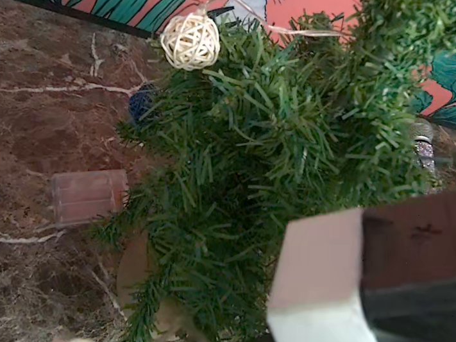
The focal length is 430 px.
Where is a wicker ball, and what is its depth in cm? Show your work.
Position in the image: (189, 34)
Endpoints: (163, 50), (218, 33)
Size in the image = sqrt((218 - 163)**2 + (50 - 33)**2) = 58 px
Real size ~ 3.1 cm
Distance = focal length * real size / size in the image = 430 * 3.1 / 58 = 23.0 cm
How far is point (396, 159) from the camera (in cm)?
20.8
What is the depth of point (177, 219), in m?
0.233
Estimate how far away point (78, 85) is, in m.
0.538
